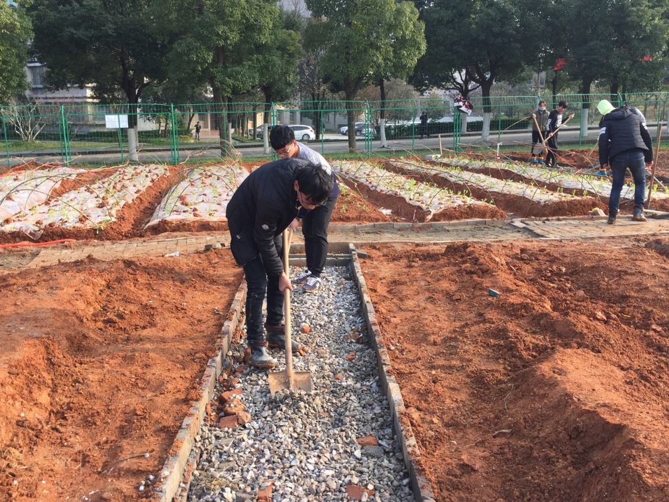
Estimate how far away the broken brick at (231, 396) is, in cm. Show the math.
Endpoints: (220, 399), (241, 388)
Actual size ≈ 16.4 cm
Size in pixels = √((241 − 220)² + (399 − 388)²) = 24 px
Focal length ≈ 590 px
Distance from the camera = focal length × actual size ÷ size in pixels = 590 × 16.4 ÷ 24 = 403.2 cm
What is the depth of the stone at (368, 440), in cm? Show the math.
Endpoints: (356, 441), (378, 440)
Actual size ≈ 12.8 cm
Size in pixels = √((378 − 356)² + (441 − 440)²) = 22 px
Distance from the camera = focal length × actual size ÷ size in pixels = 590 × 12.8 ÷ 22 = 343.3 cm
